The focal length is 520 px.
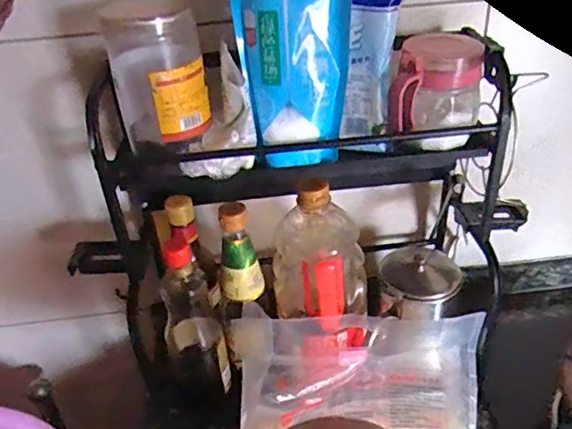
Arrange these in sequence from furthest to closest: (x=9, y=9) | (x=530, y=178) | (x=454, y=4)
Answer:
(x=530, y=178)
(x=454, y=4)
(x=9, y=9)

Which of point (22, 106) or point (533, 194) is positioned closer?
point (22, 106)

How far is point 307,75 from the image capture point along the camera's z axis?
48.9 cm

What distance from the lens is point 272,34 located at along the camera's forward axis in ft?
1.52

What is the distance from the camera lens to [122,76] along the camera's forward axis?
0.50 meters

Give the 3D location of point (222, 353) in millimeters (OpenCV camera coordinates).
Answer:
(-78, 170, 641)

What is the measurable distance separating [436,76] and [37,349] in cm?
71.4

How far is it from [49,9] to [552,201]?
28.57 inches

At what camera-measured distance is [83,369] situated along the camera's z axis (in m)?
0.83

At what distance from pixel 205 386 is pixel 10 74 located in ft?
1.46

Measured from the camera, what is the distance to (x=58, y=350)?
2.698 feet

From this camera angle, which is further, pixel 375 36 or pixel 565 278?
pixel 565 278

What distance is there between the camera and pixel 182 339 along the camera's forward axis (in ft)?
2.20

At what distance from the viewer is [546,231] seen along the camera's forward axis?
808mm

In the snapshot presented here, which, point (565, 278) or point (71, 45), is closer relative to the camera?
point (71, 45)

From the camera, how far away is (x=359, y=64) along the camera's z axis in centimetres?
51.5

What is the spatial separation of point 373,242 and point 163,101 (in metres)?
0.39

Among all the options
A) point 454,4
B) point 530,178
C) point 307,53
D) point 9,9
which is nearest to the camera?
point 307,53

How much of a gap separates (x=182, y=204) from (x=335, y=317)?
8.61 inches

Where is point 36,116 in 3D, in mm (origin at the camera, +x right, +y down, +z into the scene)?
(-302, -118, 632)

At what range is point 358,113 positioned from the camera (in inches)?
21.08

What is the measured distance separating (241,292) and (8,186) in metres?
0.34

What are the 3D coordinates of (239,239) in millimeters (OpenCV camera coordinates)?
(-52, 28, 590)
